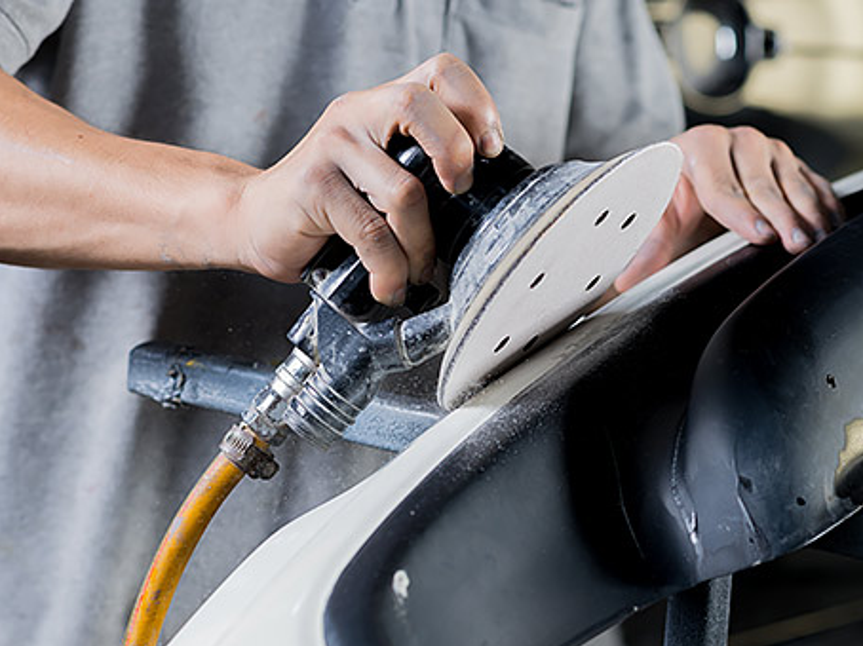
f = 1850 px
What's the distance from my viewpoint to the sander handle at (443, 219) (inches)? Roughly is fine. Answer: 32 inches
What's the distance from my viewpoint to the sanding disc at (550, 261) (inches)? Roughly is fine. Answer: 31 inches
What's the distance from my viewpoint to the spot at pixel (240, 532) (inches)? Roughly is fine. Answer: 44 inches
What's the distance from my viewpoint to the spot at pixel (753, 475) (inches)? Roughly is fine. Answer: 33 inches
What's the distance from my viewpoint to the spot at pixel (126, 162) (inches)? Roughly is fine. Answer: 36 inches
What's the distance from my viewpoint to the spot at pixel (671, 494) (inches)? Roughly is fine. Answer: 34 inches
